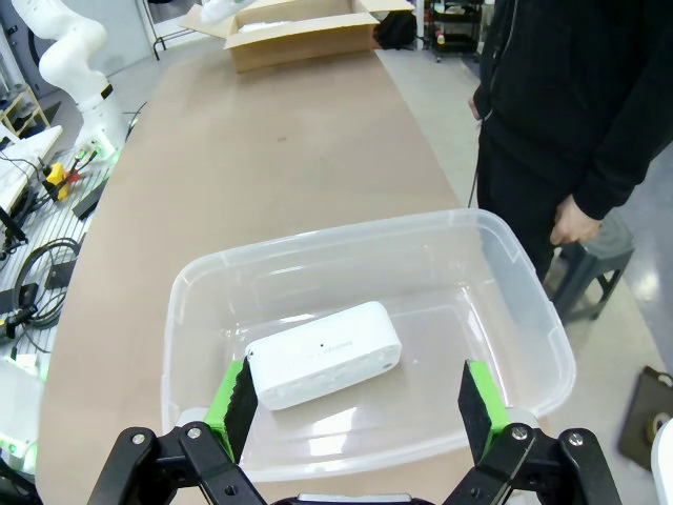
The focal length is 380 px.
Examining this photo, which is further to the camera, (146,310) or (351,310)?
(146,310)

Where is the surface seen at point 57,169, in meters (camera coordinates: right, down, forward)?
(-0.785, -0.258, 0.841)

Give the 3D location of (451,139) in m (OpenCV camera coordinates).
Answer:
(0.662, -0.707, 2.052)

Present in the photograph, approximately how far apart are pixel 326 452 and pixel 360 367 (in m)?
0.091

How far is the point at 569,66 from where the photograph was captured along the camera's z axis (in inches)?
16.62

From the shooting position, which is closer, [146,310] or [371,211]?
[146,310]

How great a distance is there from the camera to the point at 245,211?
538mm

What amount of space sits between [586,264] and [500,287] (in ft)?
3.046

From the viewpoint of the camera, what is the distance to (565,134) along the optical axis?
49.9cm

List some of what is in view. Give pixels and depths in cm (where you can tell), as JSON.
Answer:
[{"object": "clear plastic tub", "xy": [526, 317]}, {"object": "bare white clock", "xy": [324, 352], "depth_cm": 31.5}]

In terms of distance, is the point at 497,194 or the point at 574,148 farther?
the point at 497,194

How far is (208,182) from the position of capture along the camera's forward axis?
59.2cm

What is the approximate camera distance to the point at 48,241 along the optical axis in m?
0.777

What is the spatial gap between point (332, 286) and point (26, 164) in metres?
1.203

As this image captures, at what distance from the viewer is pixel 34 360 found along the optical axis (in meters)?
0.554

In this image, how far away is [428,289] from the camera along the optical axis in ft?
1.388

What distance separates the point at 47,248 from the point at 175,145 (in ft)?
1.367

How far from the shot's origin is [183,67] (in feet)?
3.162
